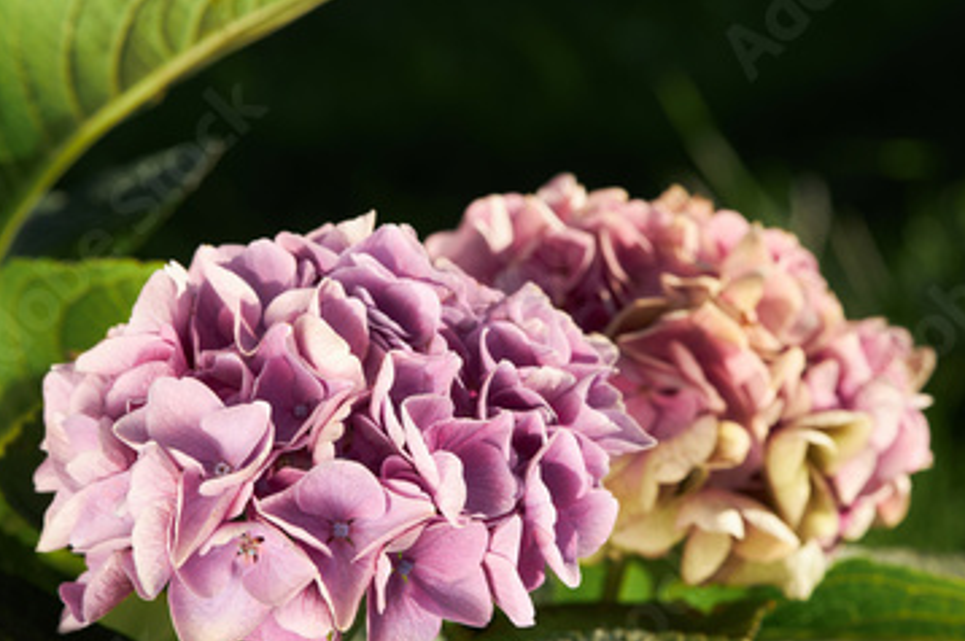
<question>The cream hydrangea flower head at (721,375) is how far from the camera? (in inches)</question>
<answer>25.5 in</answer>
